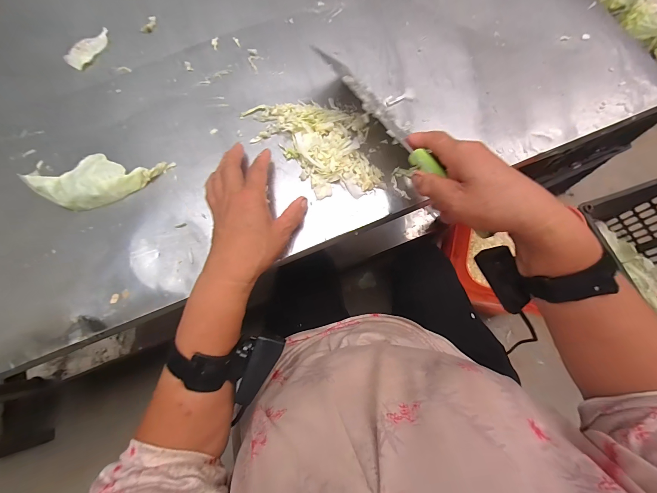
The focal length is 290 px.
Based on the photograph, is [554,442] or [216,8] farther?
[216,8]

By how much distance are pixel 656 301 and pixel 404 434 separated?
131.3 cm

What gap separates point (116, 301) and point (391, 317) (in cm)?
38.3

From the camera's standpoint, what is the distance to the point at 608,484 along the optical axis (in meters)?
0.201

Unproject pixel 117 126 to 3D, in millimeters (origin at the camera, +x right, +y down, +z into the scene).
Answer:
(-289, -165, 402)

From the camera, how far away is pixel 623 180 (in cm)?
124.8

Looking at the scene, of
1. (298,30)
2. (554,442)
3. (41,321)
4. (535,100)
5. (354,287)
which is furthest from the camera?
(354,287)

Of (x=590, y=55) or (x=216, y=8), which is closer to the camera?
(x=590, y=55)

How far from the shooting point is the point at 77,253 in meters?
0.336

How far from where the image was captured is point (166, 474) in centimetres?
24.1

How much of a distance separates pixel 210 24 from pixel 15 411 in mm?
1243

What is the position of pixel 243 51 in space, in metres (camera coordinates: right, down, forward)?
(-0.126, -0.289, 0.435)

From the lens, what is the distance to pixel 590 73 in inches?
15.72

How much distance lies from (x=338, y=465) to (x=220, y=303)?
0.164 m

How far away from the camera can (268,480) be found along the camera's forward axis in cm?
22.3

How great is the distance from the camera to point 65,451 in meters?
1.140

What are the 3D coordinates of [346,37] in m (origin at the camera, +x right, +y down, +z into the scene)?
(0.027, -0.308, 0.432)

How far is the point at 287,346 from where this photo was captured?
49.7 cm

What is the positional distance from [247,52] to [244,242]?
326mm

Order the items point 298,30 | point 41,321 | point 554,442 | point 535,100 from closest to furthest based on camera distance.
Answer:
1. point 554,442
2. point 41,321
3. point 535,100
4. point 298,30

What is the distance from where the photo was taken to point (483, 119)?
0.384 metres

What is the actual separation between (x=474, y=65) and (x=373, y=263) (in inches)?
30.37

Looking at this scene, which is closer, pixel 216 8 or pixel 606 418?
pixel 606 418
